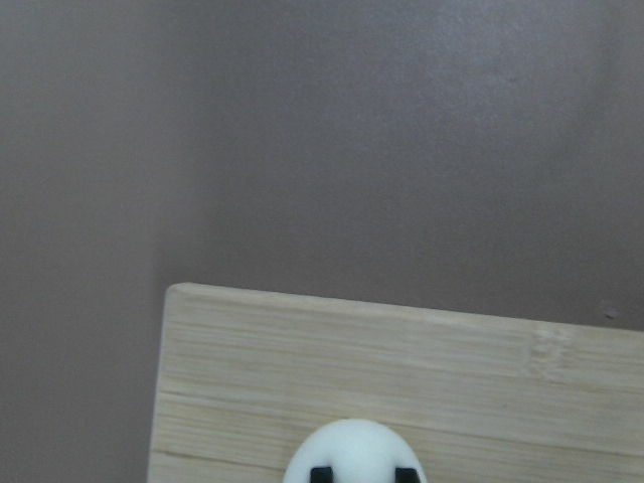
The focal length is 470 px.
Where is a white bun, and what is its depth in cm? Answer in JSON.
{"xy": [356, 443], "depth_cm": 15.6}
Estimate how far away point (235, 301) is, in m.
0.18
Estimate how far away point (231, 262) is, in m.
0.20
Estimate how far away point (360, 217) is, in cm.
19.3
